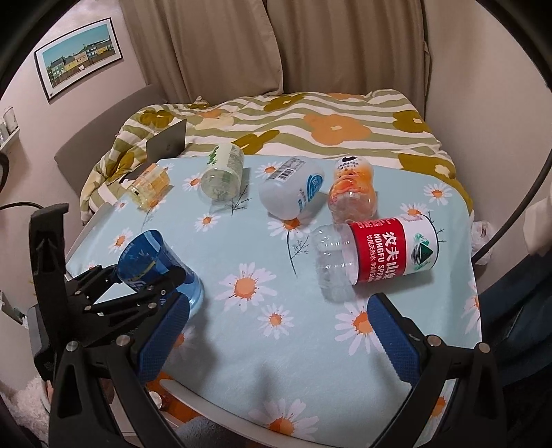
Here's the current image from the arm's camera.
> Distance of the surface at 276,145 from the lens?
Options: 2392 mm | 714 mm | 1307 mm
714 mm
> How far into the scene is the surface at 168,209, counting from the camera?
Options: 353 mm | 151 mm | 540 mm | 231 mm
353 mm
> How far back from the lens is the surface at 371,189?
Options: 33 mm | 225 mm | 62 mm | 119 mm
225 mm
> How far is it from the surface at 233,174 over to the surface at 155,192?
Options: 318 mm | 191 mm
191 mm
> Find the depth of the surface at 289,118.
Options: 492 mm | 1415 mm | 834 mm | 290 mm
834 mm
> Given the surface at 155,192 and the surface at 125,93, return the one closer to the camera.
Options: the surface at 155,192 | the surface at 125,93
the surface at 155,192
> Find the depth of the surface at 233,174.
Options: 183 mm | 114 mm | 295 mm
295 mm
